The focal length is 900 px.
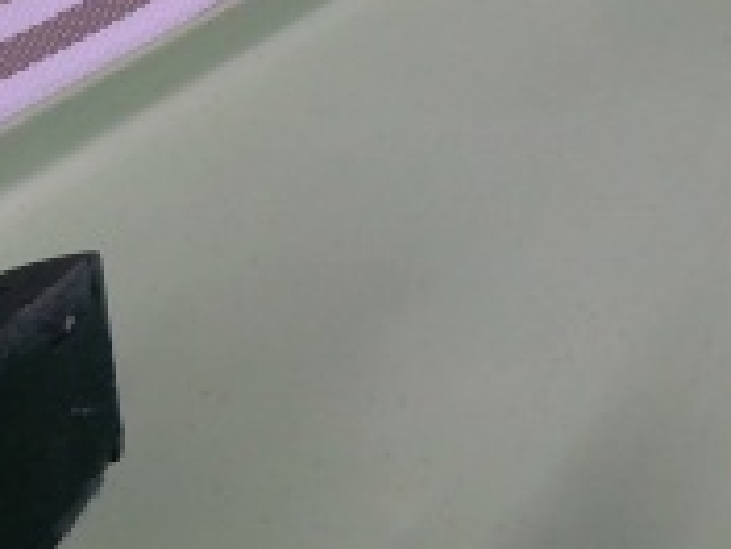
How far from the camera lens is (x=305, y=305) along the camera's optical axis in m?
0.181

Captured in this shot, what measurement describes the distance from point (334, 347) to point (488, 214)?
4.7cm

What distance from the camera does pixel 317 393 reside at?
0.170 meters

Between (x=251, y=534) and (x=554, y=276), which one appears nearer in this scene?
(x=251, y=534)

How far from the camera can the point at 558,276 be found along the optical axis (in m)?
0.188

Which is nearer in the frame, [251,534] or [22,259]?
[251,534]

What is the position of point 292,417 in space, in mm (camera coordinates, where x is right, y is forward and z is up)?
(-12, 167, -26)

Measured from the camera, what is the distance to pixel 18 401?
0.075 meters

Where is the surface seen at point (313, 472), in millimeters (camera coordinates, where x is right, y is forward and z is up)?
(-8, 161, -34)

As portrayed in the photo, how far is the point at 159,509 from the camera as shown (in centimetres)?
15.6

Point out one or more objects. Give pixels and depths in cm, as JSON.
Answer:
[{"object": "bare tray", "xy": [674, 243], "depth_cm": 19.5}]

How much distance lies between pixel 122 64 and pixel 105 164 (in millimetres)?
23

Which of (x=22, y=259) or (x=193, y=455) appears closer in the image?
(x=193, y=455)

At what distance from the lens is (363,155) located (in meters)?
0.204

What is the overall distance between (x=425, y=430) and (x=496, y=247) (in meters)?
0.046

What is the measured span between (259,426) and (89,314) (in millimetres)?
83

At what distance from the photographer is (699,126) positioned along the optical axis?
217 millimetres

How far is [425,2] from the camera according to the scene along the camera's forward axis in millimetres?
238
